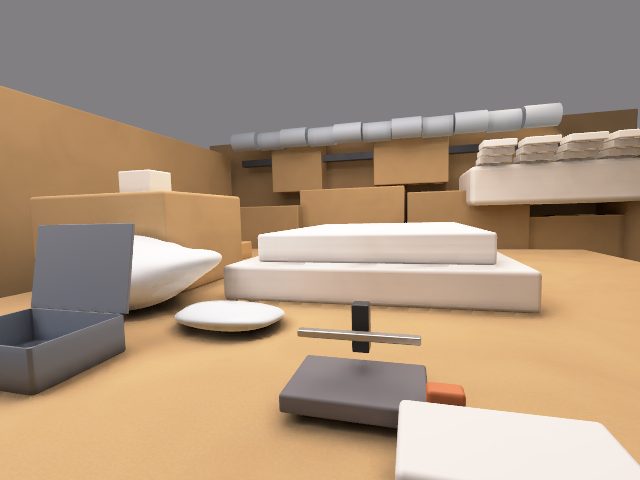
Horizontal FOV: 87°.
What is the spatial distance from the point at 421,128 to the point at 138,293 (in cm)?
268.7

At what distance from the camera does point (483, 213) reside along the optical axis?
277.0 cm

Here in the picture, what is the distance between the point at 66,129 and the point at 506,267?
7.964 feet

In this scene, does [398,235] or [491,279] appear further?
[398,235]

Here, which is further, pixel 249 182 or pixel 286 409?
pixel 249 182

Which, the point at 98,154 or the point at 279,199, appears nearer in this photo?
the point at 98,154

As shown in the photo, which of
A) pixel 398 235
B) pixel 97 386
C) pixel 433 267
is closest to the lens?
pixel 97 386

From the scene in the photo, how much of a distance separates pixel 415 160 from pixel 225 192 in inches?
80.46

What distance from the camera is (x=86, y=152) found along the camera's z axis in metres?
2.133

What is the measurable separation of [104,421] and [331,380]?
1.184ft

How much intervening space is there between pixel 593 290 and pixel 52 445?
63.84 inches

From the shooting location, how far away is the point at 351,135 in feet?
10.312

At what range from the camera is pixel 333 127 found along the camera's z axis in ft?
10.437

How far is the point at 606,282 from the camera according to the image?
1.397m

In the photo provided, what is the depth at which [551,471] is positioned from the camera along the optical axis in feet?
0.989

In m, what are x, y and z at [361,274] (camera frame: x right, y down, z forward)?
(0.139, 0.115, 1.124)

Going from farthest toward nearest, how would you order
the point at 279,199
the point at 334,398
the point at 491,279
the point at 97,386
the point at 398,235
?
the point at 279,199 > the point at 398,235 > the point at 491,279 > the point at 97,386 > the point at 334,398

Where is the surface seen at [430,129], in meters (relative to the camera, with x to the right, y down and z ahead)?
(0.990, -0.990, 3.012)

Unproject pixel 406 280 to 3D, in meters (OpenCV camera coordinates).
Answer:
(0.280, 0.131, 1.087)

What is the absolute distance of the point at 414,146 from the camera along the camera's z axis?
3.221 meters

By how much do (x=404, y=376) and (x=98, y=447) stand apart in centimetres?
45.9

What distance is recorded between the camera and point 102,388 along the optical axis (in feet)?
2.063

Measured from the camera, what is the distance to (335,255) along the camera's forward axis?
49.02 inches
